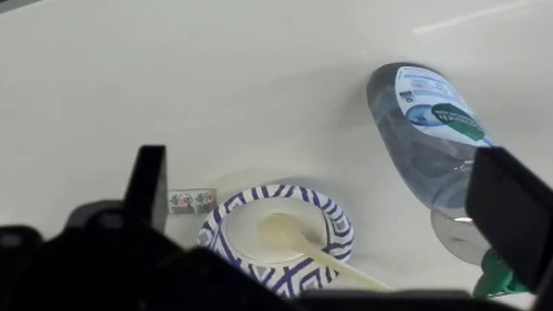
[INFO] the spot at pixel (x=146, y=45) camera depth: 468 millimetres
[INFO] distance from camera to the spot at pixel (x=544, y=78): 513 millimetres
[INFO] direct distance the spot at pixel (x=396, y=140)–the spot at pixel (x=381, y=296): 328 millimetres
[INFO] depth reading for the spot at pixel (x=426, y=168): 394 millimetres
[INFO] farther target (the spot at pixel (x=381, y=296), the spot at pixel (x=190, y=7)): The spot at pixel (x=190, y=7)
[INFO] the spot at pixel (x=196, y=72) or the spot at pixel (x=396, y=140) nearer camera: The spot at pixel (x=396, y=140)
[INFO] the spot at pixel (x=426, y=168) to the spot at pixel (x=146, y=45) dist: 245 millimetres
